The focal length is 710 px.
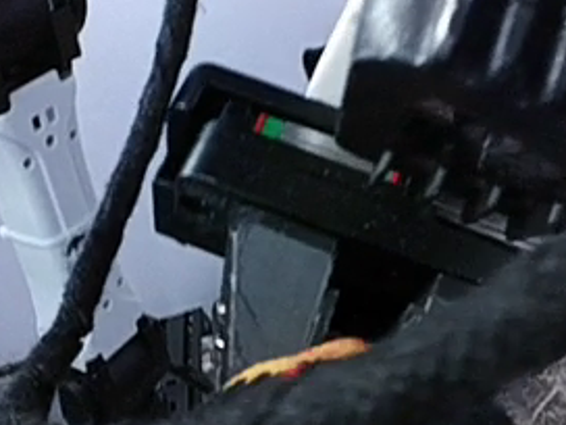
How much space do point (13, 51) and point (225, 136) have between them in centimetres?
26.0

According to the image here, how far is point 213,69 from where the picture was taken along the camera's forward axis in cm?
13.9

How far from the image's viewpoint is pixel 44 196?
397 millimetres

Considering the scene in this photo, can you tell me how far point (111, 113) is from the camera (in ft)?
2.205

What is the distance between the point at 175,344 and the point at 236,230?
59.5 cm

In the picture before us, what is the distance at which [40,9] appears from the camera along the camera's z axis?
353 millimetres

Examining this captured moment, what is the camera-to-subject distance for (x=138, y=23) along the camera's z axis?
639mm

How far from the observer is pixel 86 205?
1.382 ft

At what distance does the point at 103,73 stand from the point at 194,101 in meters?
0.554

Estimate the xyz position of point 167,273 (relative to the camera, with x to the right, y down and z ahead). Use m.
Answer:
(-0.122, 0.064, 0.744)

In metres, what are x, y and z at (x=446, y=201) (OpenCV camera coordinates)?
(0.031, -0.002, 0.135)

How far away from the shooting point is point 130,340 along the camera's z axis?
1.606ft

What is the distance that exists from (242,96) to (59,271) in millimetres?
321

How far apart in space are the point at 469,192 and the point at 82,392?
405mm

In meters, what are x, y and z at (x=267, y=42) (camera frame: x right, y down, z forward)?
(-0.016, -0.157, 0.650)

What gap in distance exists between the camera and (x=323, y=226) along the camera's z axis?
127 millimetres

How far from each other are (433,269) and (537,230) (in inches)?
0.97

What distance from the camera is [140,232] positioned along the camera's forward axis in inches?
28.43
